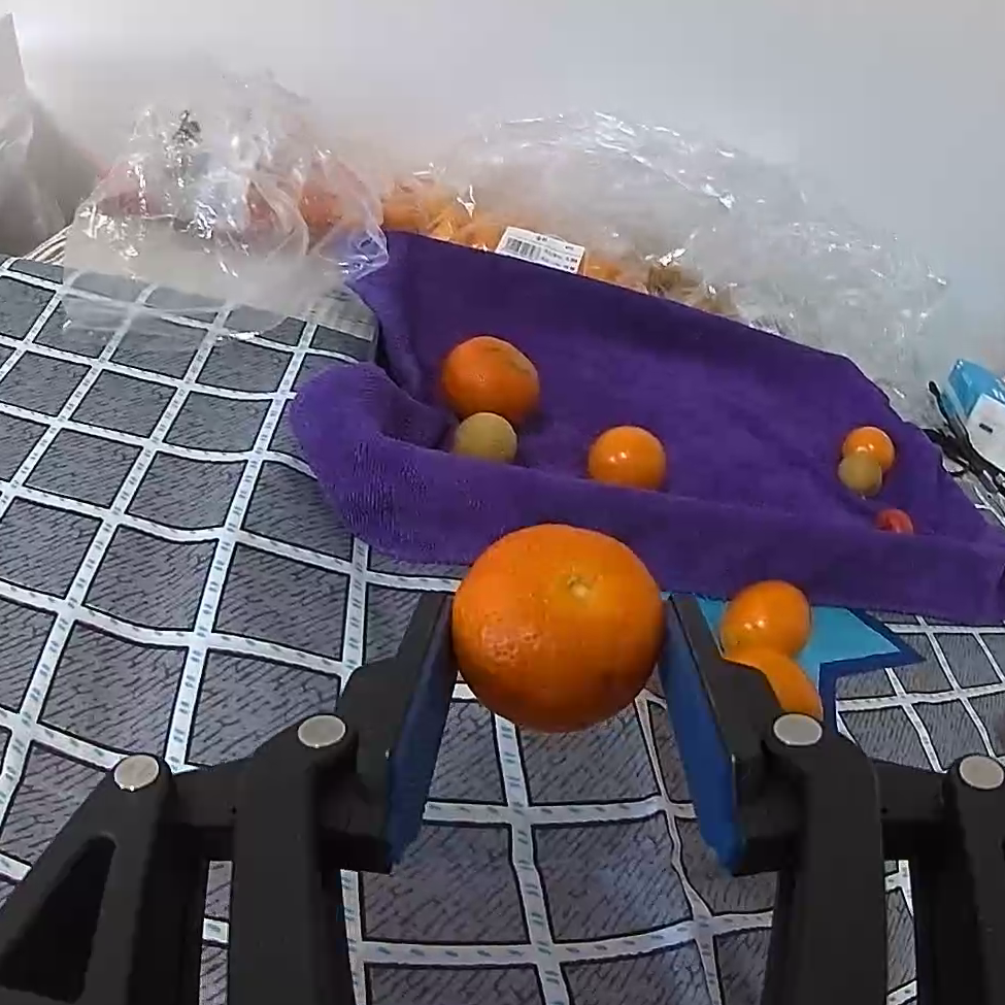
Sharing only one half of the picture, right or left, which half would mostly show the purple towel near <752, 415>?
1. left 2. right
2
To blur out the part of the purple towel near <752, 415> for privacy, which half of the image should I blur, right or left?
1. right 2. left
1
